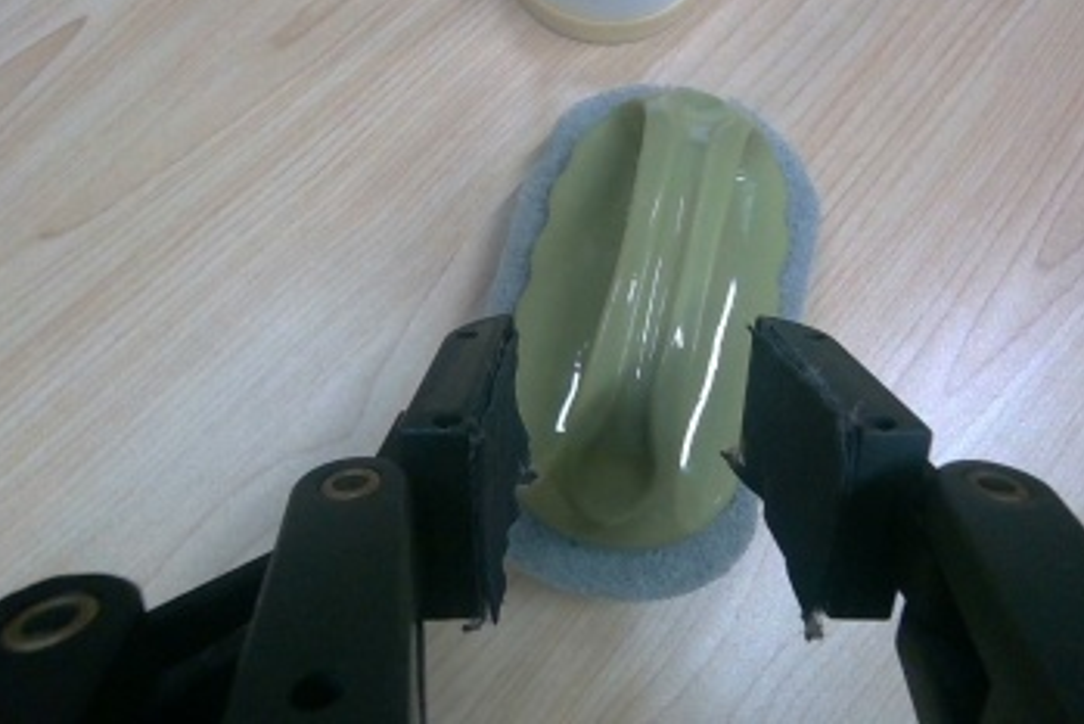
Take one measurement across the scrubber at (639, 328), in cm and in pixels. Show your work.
Actual size ≈ 12.3 cm
Edges: (583, 591), (691, 92)
Size in pixels = √((691 - 583)² + (591 - 92)²) = 511 px
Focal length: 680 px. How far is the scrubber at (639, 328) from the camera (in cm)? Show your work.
Distance = focal length × actual size / size in pixels = 680 × 12.3 / 511 = 16.4 cm
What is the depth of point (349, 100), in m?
0.210
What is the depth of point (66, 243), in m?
0.198
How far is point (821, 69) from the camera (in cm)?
21.3
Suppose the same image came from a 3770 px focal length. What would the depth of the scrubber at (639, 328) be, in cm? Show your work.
Distance = focal length × actual size / size in pixels = 3770 × 12.3 / 511 = 90.7 cm
